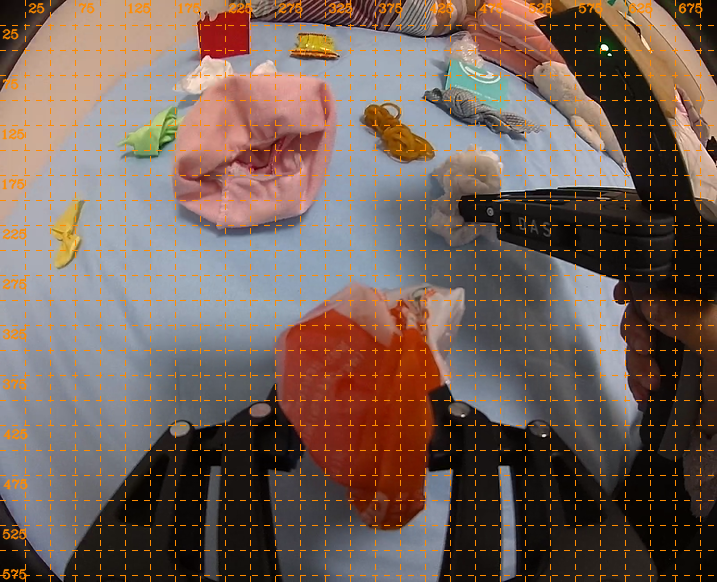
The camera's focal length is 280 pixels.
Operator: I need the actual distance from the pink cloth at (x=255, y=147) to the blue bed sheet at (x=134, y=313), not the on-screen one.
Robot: approximately 4.5in
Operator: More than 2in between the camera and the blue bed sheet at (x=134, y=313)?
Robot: yes
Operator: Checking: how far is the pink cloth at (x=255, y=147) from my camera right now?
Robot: approximately 5.0in
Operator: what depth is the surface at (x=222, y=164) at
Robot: approximately 4.8in
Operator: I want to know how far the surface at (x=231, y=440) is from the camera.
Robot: approximately 2.5in
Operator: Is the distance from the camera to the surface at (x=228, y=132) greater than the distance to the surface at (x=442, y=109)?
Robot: no
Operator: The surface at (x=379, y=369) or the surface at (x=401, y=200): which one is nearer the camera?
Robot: the surface at (x=379, y=369)
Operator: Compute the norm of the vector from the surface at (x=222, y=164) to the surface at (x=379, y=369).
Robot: approximately 5.0in
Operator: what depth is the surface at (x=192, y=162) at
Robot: approximately 4.3in
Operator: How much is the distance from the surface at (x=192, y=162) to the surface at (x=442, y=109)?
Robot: approximately 9.9in
